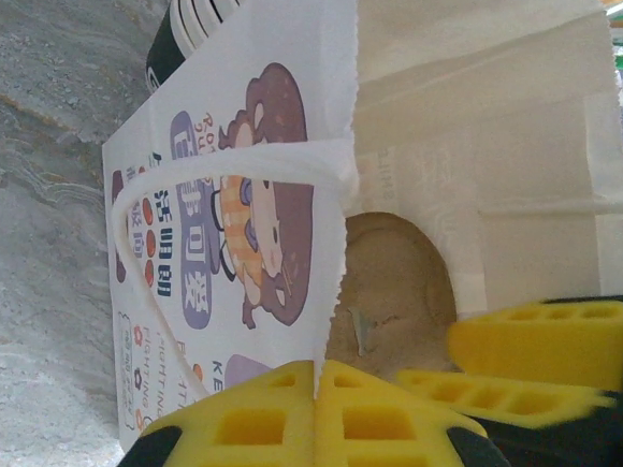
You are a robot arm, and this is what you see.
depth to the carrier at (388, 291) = 20.3 cm.
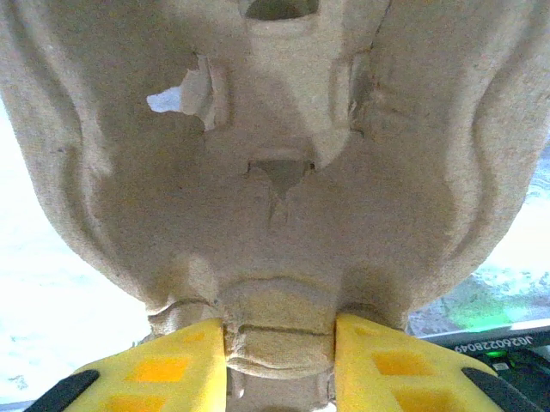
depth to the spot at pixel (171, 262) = 9.2 cm.
